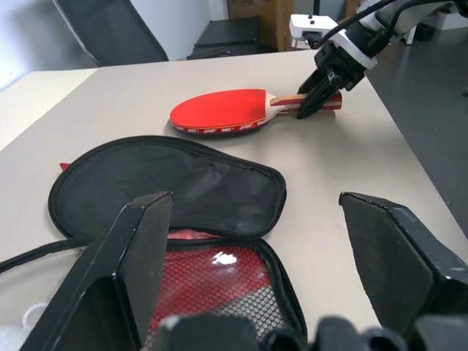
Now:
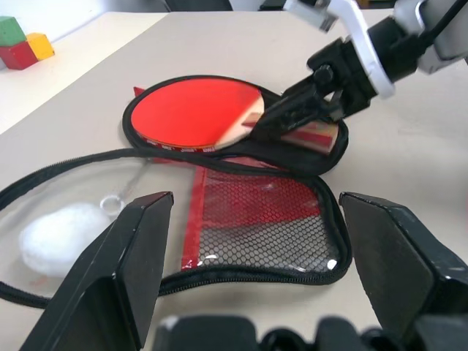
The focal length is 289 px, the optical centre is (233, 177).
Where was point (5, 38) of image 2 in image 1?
out of view
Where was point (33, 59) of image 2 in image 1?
out of view
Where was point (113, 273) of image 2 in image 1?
on the gripper
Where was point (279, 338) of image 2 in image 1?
on the gripper
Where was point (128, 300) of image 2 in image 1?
on the gripper
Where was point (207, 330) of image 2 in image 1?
on the gripper
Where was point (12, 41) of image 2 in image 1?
out of view
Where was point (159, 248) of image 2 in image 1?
on the gripper
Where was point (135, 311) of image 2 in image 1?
on the gripper
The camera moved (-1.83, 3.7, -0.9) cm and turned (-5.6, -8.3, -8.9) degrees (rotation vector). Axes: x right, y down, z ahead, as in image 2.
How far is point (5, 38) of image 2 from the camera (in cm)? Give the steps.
In image 1: out of view, so can't triangulate
Depth by eye ≈ 55.7 cm
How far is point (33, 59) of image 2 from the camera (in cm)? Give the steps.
In image 1: out of view, so can't triangulate
Depth by eye ≈ 57.9 cm
